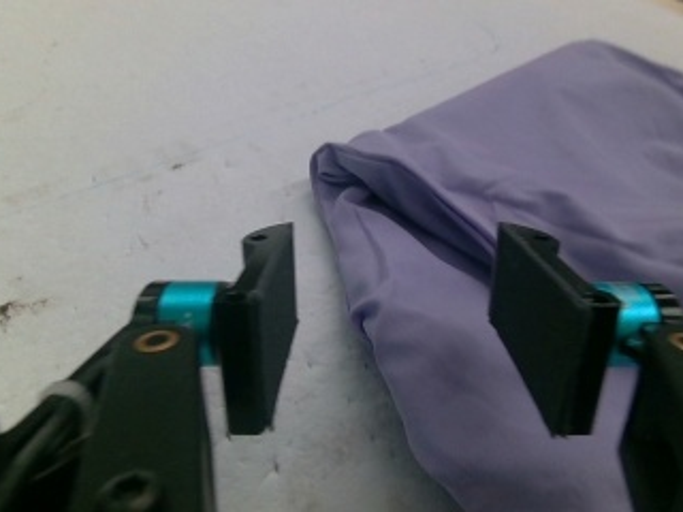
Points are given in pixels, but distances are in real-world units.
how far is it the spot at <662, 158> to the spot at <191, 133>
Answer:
20.7 centimetres
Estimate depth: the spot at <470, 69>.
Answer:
26.2 centimetres
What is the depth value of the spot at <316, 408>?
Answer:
12.2 centimetres
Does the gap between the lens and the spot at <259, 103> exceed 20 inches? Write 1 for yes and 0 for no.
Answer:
0
